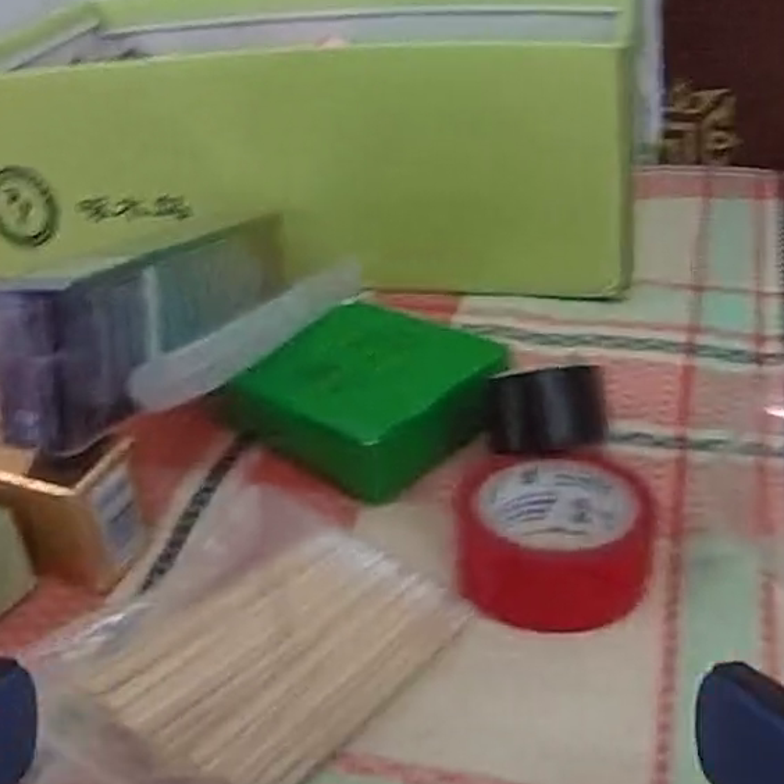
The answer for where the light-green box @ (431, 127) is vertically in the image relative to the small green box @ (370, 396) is up.
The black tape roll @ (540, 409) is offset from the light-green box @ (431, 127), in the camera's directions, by 2.1 cm to the right, 9.2 cm down and 7.7 cm back.
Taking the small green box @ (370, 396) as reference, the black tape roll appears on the right side in the photo.
